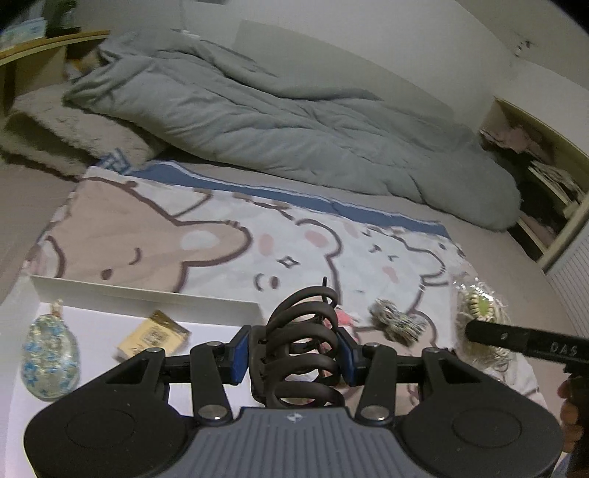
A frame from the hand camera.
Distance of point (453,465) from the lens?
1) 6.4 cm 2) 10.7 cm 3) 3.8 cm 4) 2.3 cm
3)
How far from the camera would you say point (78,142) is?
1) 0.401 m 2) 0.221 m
1)
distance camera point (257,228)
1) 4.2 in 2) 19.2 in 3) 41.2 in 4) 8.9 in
2)
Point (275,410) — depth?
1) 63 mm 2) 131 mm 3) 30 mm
1)
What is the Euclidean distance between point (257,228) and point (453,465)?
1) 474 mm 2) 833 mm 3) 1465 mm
1)
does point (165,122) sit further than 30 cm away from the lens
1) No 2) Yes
2)
